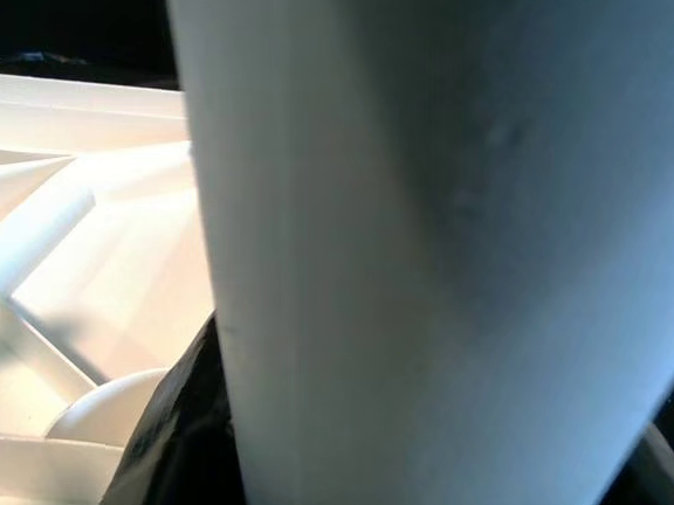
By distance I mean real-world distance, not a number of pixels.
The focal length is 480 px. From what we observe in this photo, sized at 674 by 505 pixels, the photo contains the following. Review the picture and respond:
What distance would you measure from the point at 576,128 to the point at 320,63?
2.3 centimetres

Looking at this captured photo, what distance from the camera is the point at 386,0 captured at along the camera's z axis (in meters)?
0.037

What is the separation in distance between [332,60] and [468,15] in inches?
0.45

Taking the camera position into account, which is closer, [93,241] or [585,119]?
[585,119]

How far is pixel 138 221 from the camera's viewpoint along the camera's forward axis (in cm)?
23.8

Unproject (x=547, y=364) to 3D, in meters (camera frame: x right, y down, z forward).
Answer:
(0.023, 0.012, 0.052)

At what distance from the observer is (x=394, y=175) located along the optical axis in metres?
0.043

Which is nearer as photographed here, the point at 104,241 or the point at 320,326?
the point at 320,326

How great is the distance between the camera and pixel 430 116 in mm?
40

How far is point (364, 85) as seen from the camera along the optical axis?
1.58 inches

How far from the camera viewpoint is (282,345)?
54 mm

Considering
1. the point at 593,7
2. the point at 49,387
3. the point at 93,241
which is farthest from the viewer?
the point at 93,241

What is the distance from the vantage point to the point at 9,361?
0.166m

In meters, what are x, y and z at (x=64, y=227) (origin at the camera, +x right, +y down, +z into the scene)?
(-0.132, -0.012, 0.228)

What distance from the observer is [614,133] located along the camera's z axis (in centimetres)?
4.2

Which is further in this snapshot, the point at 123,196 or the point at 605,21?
the point at 123,196

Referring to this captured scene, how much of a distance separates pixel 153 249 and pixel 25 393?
8.2 centimetres

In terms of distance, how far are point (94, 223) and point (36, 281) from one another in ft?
0.150

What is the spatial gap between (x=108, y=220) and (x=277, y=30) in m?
0.225

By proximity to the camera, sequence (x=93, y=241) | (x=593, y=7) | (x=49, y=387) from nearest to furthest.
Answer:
1. (x=593, y=7)
2. (x=49, y=387)
3. (x=93, y=241)

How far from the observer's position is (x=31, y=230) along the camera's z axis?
0.718 ft

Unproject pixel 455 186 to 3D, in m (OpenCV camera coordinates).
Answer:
(0.011, -0.006, 0.043)
